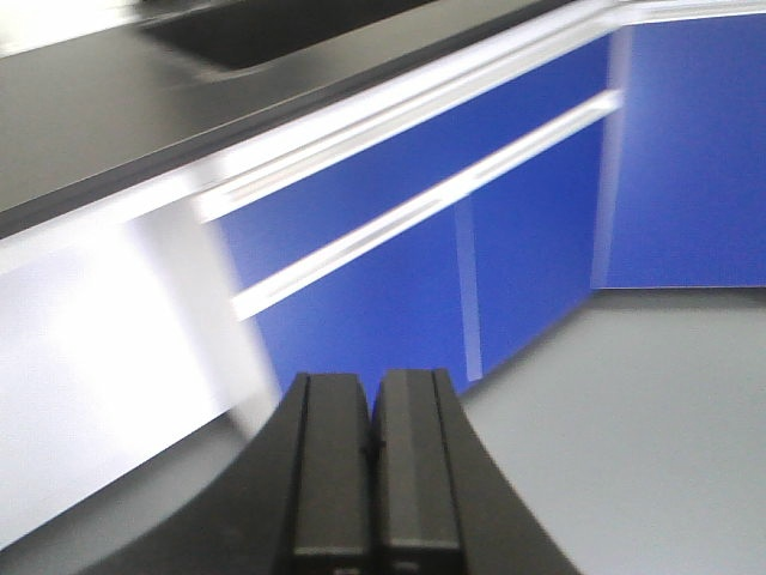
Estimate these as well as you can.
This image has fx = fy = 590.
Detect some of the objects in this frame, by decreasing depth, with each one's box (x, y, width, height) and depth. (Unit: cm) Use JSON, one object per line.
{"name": "blue kitchen cabinet", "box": [595, 14, 171, 274], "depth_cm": 107.4}
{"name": "blue kitchen cabinet", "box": [470, 122, 133, 252], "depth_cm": 99.2}
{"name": "blue kitchen cabinet", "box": [255, 208, 212, 190], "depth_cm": 87.4}
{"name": "blue kitchen cabinet", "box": [219, 37, 390, 249], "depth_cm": 68.8}

